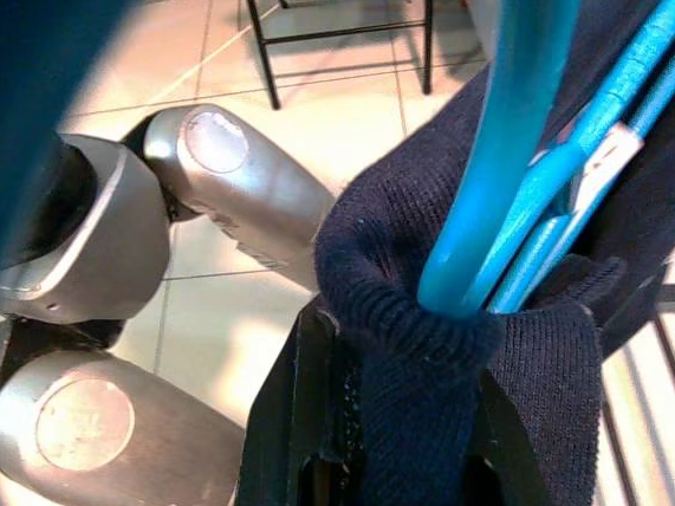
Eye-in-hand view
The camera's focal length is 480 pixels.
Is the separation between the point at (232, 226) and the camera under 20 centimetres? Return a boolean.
false
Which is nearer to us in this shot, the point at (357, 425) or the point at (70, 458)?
the point at (357, 425)
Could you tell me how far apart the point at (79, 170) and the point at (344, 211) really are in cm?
approx. 24.6 centimetres
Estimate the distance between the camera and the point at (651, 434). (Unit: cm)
approx. 72.7 centimetres
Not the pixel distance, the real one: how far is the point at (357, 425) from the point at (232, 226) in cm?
approx. 33.2 centimetres
